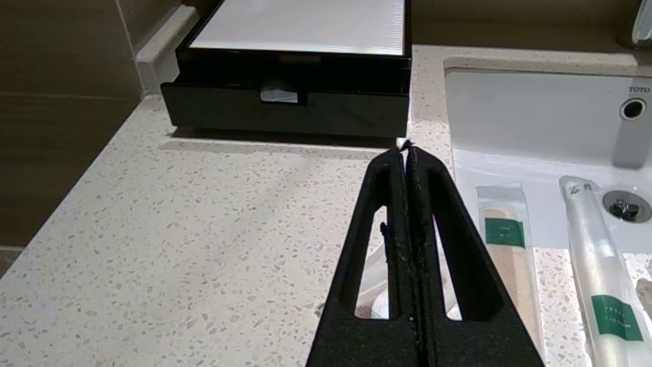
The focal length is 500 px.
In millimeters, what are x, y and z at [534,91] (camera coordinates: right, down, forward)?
(255, -113, 596)

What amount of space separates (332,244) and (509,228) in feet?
0.432

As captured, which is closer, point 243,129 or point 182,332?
point 182,332

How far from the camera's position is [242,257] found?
1.178 feet

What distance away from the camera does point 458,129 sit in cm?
62.3

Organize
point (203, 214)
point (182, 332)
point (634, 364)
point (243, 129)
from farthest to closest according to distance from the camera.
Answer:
point (243, 129) > point (203, 214) > point (182, 332) > point (634, 364)

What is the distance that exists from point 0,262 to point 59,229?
0.441 metres

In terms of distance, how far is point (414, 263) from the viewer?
3.72 inches

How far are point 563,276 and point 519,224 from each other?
0.051m

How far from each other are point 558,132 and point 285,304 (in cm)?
46.1

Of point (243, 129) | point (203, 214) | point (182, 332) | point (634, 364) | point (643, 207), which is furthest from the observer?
point (643, 207)

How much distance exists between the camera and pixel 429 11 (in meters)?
0.672

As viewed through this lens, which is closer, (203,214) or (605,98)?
(203,214)

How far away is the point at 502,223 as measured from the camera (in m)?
0.368

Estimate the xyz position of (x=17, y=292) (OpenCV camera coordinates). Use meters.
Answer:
(-0.205, 0.073, 0.346)

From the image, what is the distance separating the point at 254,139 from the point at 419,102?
17.7 centimetres

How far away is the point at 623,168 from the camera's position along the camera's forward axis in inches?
24.84

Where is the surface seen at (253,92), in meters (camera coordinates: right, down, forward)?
(-0.062, -0.079, 0.440)

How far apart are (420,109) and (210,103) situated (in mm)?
208

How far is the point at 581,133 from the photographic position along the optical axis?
621 mm

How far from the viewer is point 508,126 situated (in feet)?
2.034

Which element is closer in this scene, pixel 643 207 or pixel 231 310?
pixel 231 310

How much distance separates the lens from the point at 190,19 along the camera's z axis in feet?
2.028
